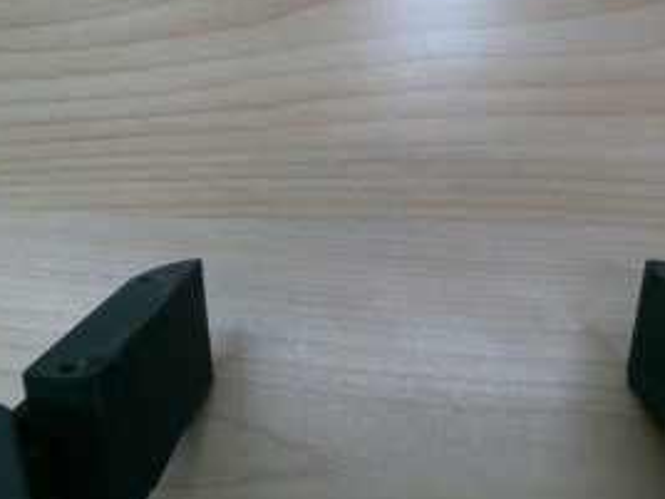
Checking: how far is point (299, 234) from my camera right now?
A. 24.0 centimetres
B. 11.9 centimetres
B.
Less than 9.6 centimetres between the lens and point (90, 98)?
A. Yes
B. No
B.
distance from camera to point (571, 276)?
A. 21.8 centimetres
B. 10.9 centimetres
B.
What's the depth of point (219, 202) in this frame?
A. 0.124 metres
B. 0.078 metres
A.
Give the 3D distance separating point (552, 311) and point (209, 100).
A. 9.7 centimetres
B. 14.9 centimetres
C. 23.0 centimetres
A.
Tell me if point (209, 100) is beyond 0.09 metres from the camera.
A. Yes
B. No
A.
